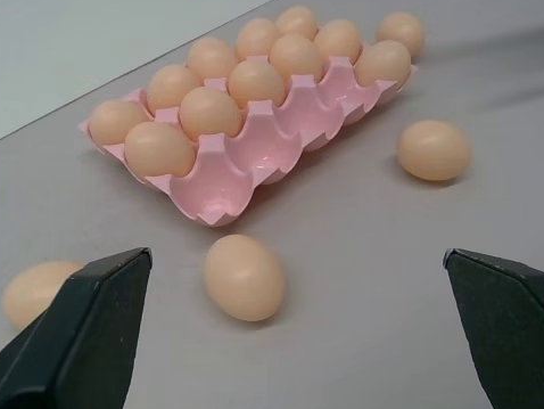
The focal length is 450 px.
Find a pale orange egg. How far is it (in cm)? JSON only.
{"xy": [254, 80], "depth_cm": 30.3}
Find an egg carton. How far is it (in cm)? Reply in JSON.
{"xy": [214, 193], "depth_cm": 27.4}
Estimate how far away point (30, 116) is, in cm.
35.8
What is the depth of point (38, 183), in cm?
30.3
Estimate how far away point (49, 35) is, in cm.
45.1
